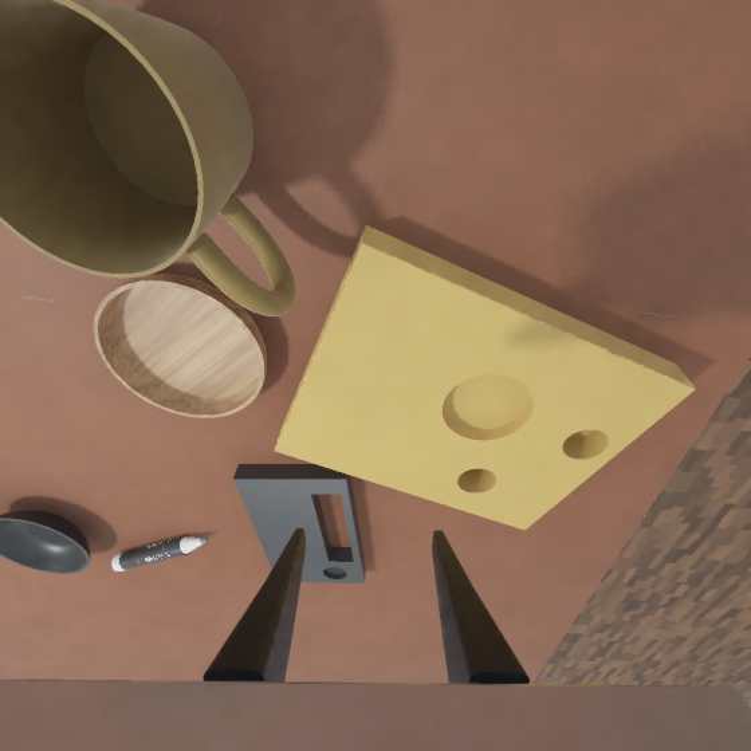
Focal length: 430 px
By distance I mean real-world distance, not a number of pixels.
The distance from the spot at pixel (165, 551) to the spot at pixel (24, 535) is 12.9 centimetres.
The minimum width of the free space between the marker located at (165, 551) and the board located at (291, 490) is 4.7 centimetres.
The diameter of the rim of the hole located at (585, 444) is 2.5 centimetres.
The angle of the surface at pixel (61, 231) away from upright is 2°.
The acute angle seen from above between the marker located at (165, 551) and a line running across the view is 26°.
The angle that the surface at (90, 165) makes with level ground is 85°.
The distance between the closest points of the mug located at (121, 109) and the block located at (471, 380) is 2.1 centimetres.
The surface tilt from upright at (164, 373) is 90°.
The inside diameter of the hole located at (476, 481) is 2.4 centimetres.
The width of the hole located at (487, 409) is 4.8 centimetres.
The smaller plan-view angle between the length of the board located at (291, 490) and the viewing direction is 8°.
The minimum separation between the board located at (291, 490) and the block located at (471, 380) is 1.5 centimetres.
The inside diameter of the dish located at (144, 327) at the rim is 8.4 centimetres.
